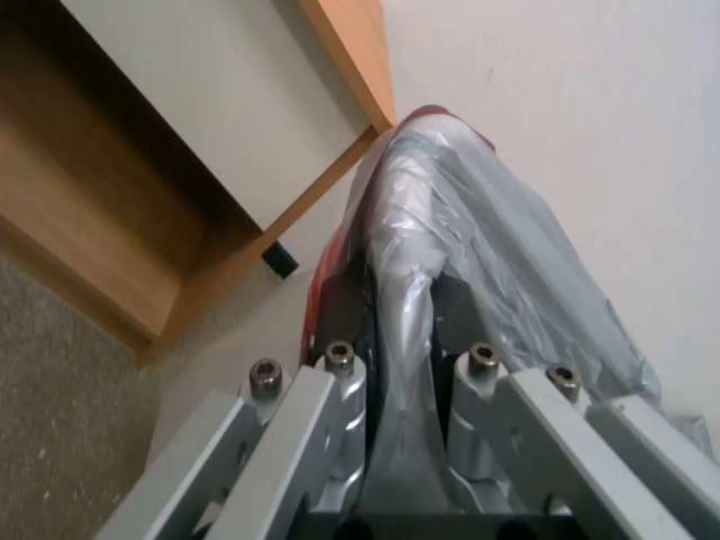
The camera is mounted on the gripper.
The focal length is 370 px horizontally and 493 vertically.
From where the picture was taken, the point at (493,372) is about 4 inches away.
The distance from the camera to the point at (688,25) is 22 inches.
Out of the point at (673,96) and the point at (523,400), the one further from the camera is the point at (673,96).
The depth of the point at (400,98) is 25 inches.
